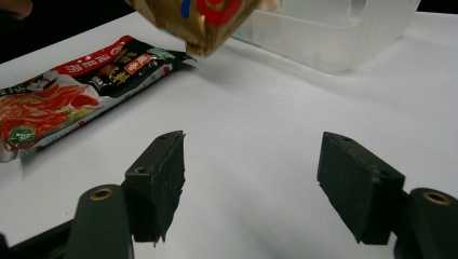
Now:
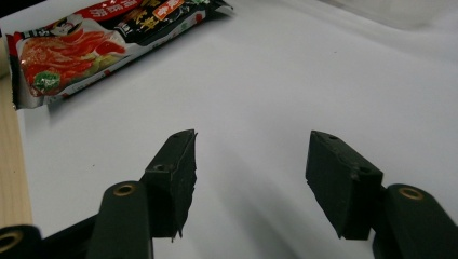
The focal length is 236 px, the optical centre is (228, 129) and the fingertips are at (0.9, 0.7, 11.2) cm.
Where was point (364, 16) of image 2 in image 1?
[304, 64]
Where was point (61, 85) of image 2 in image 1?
[36, 138]
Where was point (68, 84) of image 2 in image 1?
[43, 137]
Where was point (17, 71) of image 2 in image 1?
out of view
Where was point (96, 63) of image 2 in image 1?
[71, 115]
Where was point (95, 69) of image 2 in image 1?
[70, 121]
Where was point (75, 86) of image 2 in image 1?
[49, 138]
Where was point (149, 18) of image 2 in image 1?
[121, 73]
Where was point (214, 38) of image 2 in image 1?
[181, 87]
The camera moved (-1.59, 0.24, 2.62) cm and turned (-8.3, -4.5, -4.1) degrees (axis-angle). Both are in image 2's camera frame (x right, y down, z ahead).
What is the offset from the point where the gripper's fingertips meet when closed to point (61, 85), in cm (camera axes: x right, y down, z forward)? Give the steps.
In image 1: (36, 138)
Lens distortion: small
Without the rotation = (36, 138) rotated by (8.3, 4.5, 4.1) degrees = (65, 92)
Parallax in y = 92 - 85 = 7 px, too small to triangulate
Depth ≈ 21.3 cm
Right of the camera ≈ -15.3 cm
Down from the camera ≈ -4.0 cm
From the fingertips = (right, down, depth) - fingertips = (-15.3, -4.0, 21.3) - (0.9, 0.7, 11.2) = (-16.2, -4.7, 10.1) cm
Between the fingers? no
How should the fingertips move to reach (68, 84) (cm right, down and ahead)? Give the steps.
In image 1: (43, 137)
Lens distortion: small
Without the rotation = (43, 137) rotated by (8.3, 4.5, 4.1) degrees = (71, 91)
Parallax in y = 91 - 84 = 7 px, too small to triangulate
Depth ≈ 21.7 cm
Right of the camera ≈ -14.9 cm
Down from the camera ≈ -4.2 cm
From the fingertips = (right, down, depth) - fingertips = (-14.9, -4.2, 21.7) - (0.9, 0.7, 11.2) = (-15.8, -4.9, 10.5) cm
Between the fingers? no
